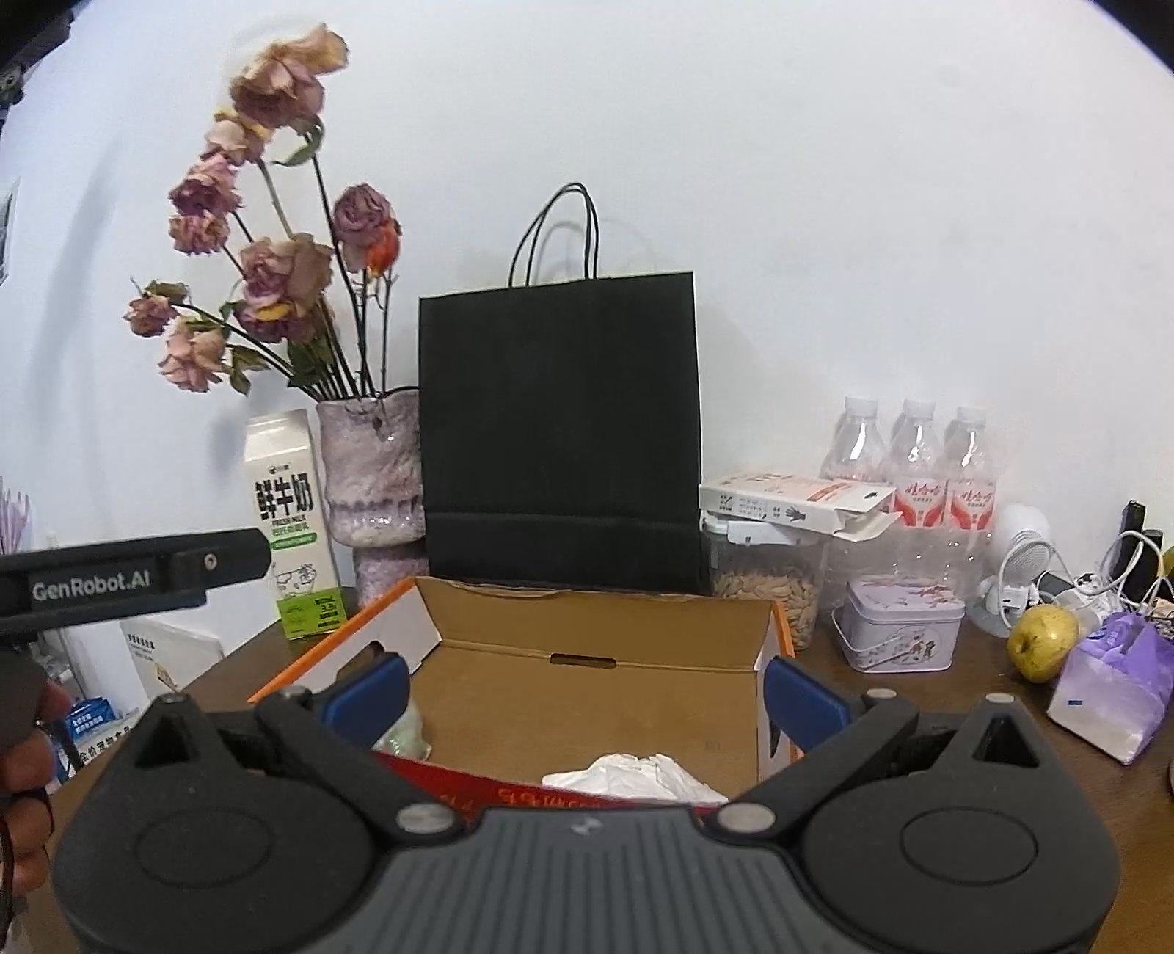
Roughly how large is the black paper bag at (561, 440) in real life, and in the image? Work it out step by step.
True span ≈ 26.0 cm
Opposite edges: (554, 283), (568, 588)
Span in the image = √((568 - 554)² + (588 - 283)²) = 305 px
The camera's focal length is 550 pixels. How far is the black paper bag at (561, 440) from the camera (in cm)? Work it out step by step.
Depth = focal length × true span / span in the image = 550 × 26.0 / 305 = 46.9 cm
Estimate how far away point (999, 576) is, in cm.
39.7
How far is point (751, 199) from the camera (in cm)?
44.2
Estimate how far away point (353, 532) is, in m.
0.493
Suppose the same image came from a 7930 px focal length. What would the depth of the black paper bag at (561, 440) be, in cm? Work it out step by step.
Depth = focal length × true span / span in the image = 7930 × 26.0 / 305 = 676.0 cm
